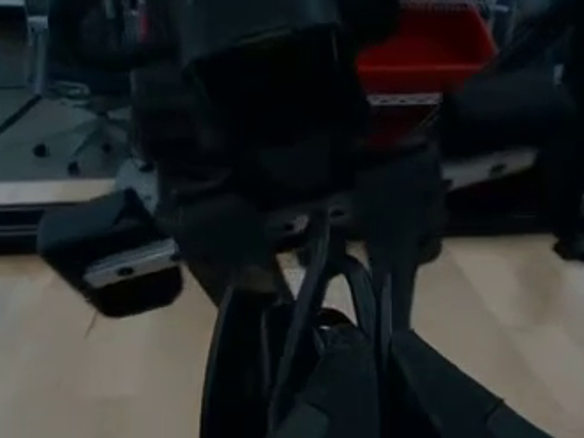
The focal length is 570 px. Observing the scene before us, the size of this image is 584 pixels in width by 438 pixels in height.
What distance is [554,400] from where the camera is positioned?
1.126 feet

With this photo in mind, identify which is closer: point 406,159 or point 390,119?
point 406,159

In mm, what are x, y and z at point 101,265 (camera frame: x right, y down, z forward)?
(-66, 17, 204)

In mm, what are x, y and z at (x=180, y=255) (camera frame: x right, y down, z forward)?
(-36, 12, 192)

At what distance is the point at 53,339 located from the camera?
0.410 m

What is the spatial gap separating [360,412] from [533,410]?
0.315m

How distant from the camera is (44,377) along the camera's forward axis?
1.226 ft

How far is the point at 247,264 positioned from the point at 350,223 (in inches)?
1.43

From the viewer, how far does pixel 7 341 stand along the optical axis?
40.9cm

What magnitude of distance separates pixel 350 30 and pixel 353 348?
0.375 feet

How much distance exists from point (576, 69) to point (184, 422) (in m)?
0.432

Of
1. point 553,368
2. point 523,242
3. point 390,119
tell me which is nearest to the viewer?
point 553,368

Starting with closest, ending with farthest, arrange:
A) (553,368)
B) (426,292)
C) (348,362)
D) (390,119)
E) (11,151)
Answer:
(348,362) < (553,368) < (426,292) < (390,119) < (11,151)

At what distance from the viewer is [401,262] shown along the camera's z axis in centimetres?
18.8

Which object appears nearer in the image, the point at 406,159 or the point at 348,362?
the point at 348,362

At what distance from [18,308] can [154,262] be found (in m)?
0.294

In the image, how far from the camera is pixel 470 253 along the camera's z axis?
528 mm

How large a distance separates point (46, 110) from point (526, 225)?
409.6 cm

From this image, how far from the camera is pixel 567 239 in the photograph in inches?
21.27

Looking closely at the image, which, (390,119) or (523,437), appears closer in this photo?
(523,437)

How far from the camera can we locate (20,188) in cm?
68.5

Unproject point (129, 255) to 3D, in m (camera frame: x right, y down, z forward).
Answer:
(-0.056, 0.013, 0.204)

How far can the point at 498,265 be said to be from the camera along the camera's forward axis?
506mm
